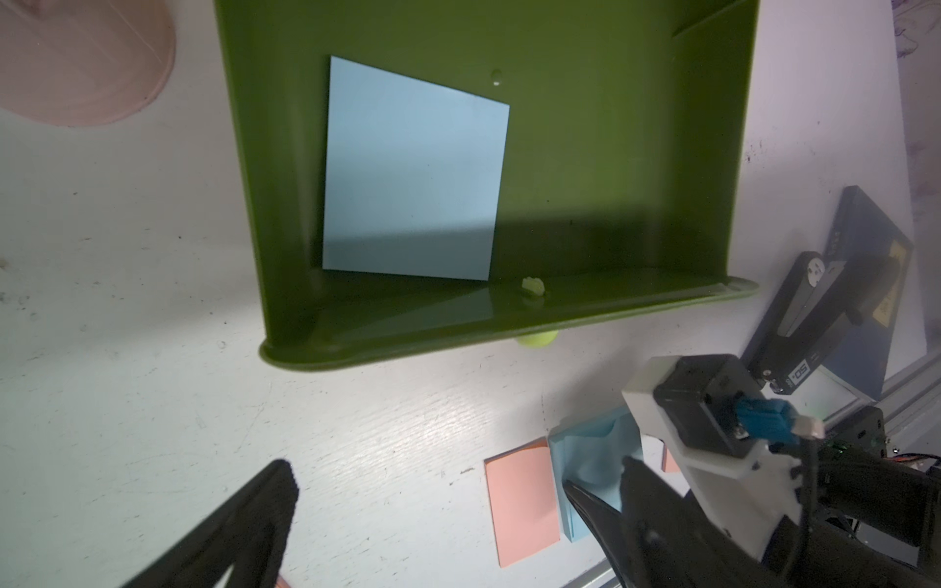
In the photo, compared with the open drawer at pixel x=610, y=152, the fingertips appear lower.
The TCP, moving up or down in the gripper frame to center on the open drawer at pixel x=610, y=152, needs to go 7.1 cm up.
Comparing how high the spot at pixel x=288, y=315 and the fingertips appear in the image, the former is higher.
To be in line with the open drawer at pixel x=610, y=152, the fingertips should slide 7.4 cm right.
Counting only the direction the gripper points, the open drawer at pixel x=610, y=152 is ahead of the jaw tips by 11.6 cm.
